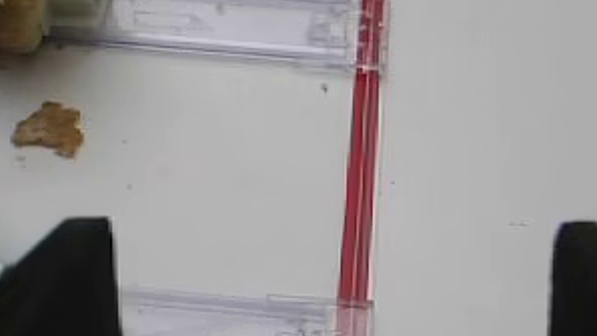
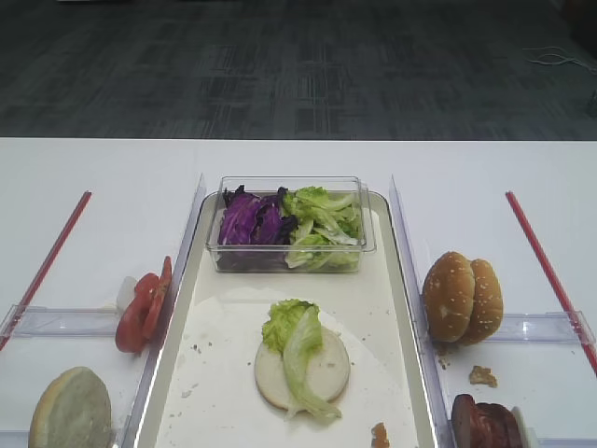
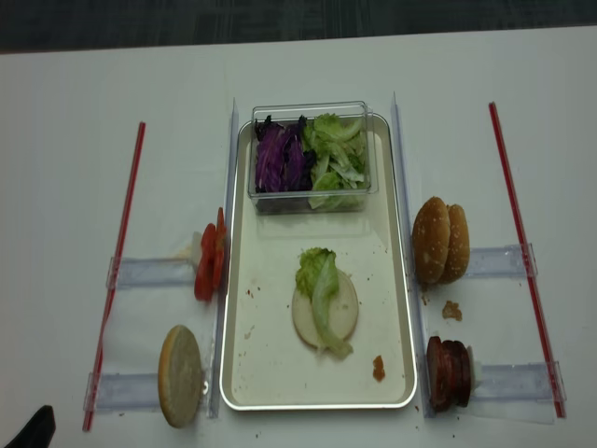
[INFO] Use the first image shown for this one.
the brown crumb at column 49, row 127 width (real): 25 mm
